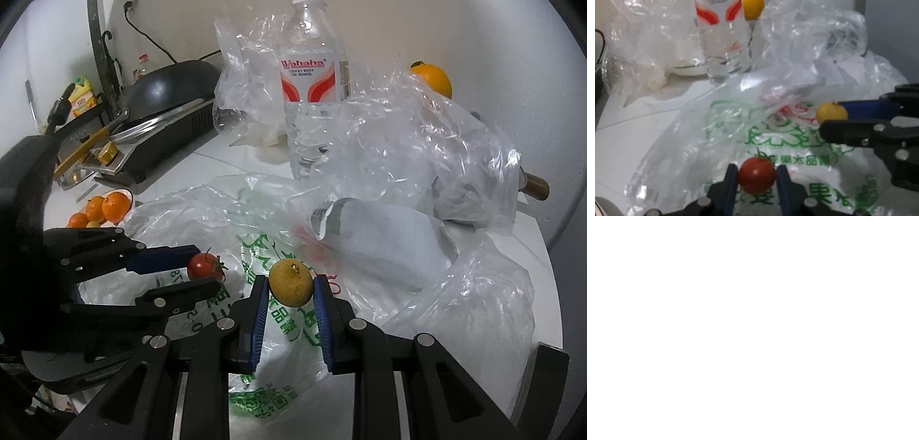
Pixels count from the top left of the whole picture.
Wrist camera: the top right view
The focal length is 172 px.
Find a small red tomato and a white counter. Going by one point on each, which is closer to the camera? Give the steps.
Small red tomato: pixel (757, 175), depth ≈ 11.0 cm
White counter: pixel (617, 143), depth ≈ 19.8 cm
Comparison: 11.0 < 19.8
Closer to the camera: small red tomato
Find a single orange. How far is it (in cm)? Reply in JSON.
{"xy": [752, 4], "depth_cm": 35.1}
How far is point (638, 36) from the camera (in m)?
0.16
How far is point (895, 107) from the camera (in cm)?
10.0
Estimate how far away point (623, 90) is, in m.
0.25
